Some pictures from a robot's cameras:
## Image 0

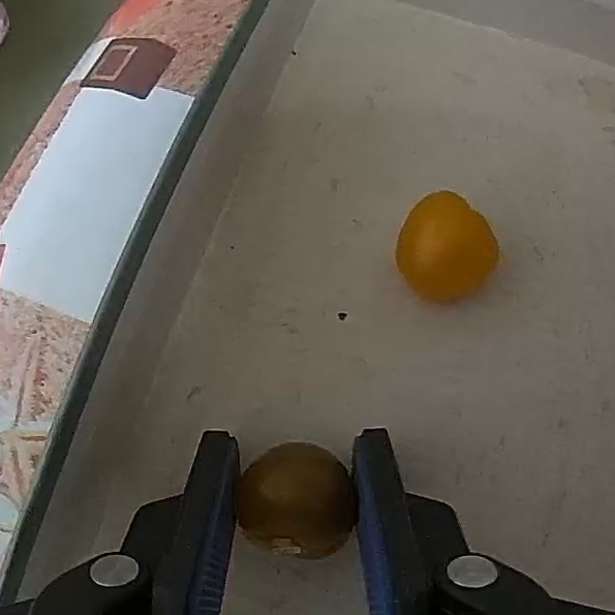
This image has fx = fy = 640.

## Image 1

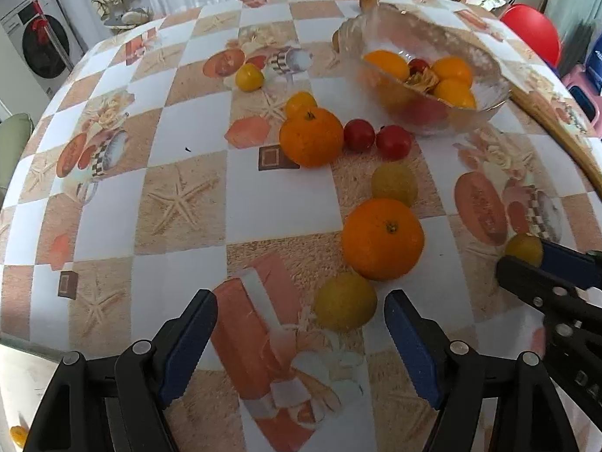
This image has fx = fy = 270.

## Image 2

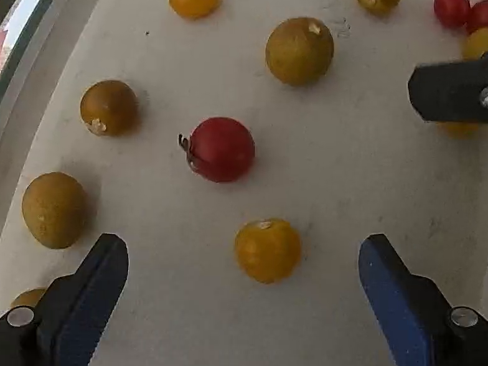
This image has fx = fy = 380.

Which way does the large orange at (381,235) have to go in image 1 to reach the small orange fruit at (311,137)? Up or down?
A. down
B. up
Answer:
B.
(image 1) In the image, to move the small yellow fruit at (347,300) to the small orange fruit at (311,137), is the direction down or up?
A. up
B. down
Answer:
A.
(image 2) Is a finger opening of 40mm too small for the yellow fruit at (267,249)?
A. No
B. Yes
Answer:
A.
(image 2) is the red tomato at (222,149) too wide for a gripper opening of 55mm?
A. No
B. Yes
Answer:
A.
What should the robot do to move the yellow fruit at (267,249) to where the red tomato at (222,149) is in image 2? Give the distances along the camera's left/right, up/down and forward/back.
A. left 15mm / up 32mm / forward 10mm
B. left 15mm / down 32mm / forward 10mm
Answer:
A.
